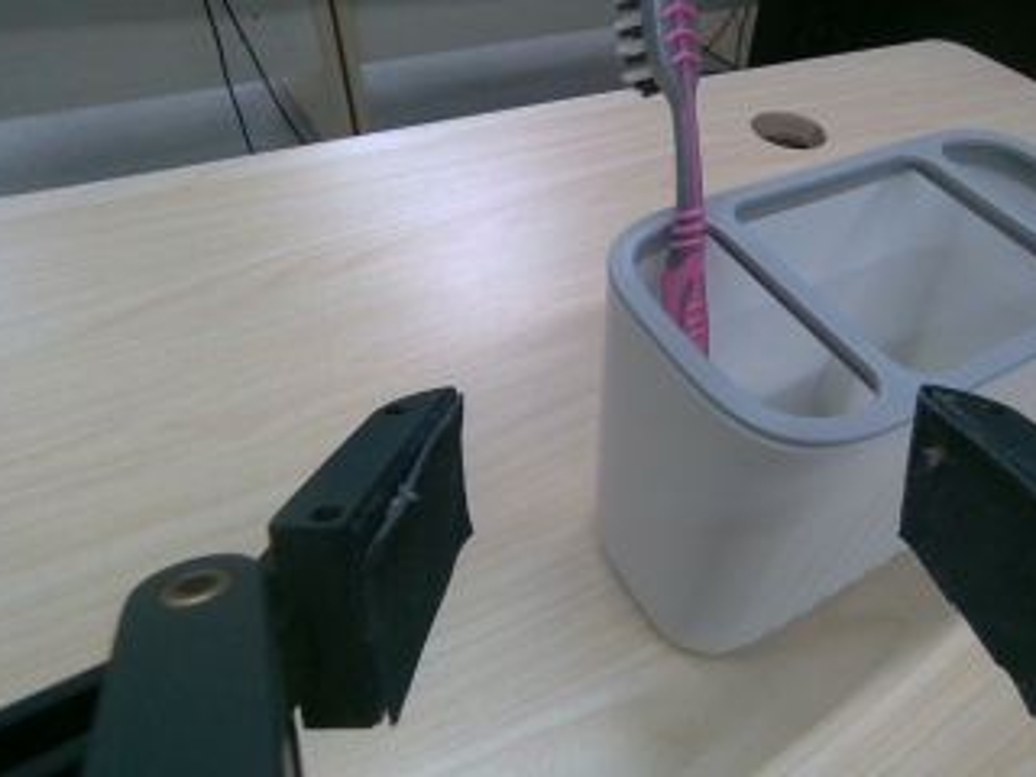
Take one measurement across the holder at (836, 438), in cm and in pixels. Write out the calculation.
Real size ≈ 17.8 cm
Edge pixels: (600, 539), (1030, 146)
Size in pixels = √((1030 − 600)² + (539 − 146)²) = 583 px
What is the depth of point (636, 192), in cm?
38.1
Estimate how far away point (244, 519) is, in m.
0.231
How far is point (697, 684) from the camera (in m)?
0.209
